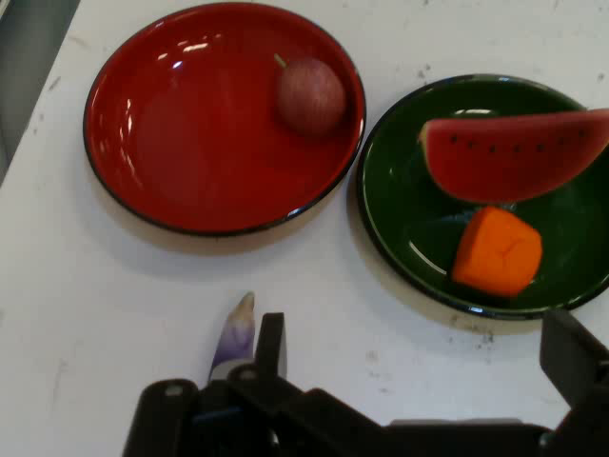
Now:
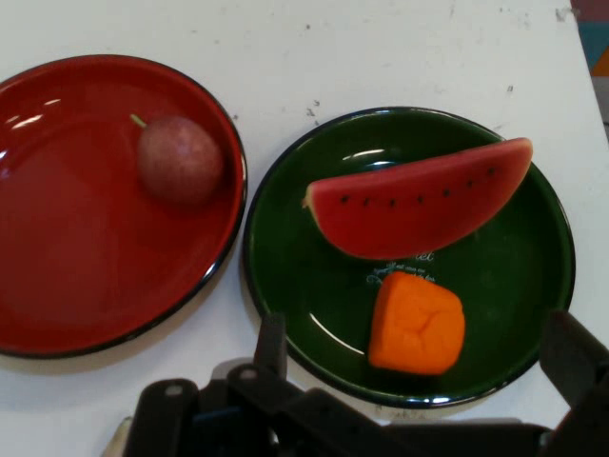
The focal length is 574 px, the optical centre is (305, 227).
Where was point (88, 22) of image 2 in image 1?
out of view
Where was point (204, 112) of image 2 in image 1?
[334, 60]
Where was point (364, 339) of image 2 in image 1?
[449, 261]
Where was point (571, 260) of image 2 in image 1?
out of view
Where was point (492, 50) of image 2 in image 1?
[589, 41]
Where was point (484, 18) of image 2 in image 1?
[585, 13]
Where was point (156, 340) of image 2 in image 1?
[275, 239]
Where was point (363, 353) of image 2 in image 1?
[445, 273]
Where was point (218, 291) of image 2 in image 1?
[328, 209]
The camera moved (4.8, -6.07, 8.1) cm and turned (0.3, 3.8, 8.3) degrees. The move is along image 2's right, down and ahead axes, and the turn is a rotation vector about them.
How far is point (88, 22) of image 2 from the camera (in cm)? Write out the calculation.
Same point in image 1: out of view, so can't triangulate
Depth ≈ 53.7 cm
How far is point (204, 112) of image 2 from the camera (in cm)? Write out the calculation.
Same point in image 1: (334, 60)
Lens distortion: small
Corrected for the turn = (334, 60) rotated by (-0.3, -3.8, -8.3) degrees = (272, 64)
Shift in x = 272 - 204 = 68 px
Pixels from centre = 272 - 305 = -33 px
Depth = (focal length · move right - pixels from centre · move ahead) / shift = (574 · 4.8 - (-33) · 8.1) / 68 = (2755.2 - (-267.3)) / 68 = 3022.5 / 68 = 44.4 cm
